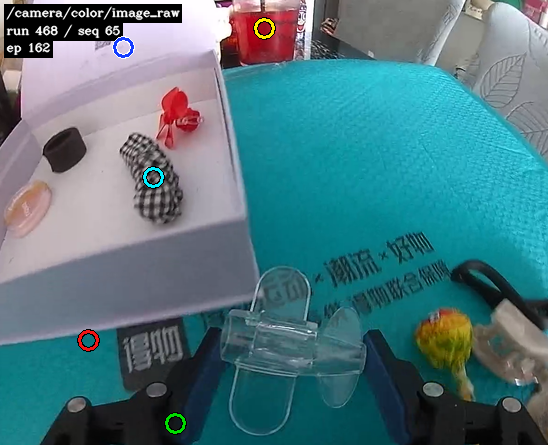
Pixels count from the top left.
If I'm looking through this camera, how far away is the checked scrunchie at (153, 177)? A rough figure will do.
146 millimetres
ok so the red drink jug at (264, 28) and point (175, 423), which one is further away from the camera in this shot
The red drink jug at (264, 28)
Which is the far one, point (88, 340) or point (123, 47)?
Point (123, 47)
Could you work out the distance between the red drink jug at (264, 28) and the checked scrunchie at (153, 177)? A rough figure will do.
264 millimetres
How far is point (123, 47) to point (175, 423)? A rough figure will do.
294 millimetres
